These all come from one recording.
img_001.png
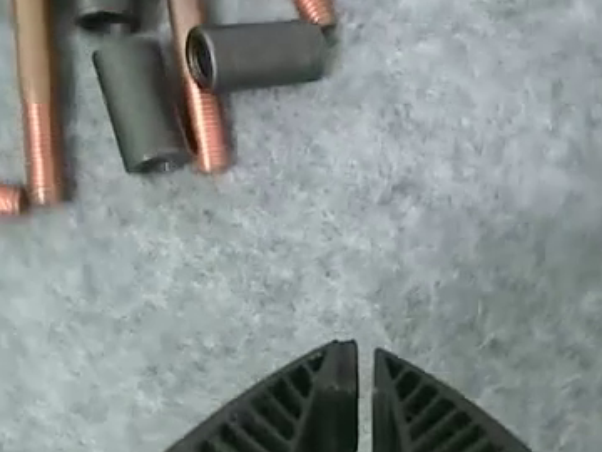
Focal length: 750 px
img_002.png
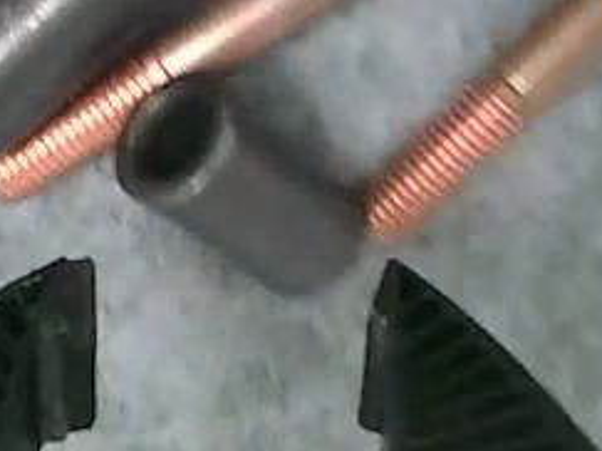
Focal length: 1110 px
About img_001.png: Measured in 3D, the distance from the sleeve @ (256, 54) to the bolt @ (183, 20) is 2.7 cm.
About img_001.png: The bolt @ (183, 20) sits 21.3 cm from the camera.
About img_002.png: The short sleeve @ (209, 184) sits 14.0 cm from the camera.
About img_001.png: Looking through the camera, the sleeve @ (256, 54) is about 20.3 cm away.
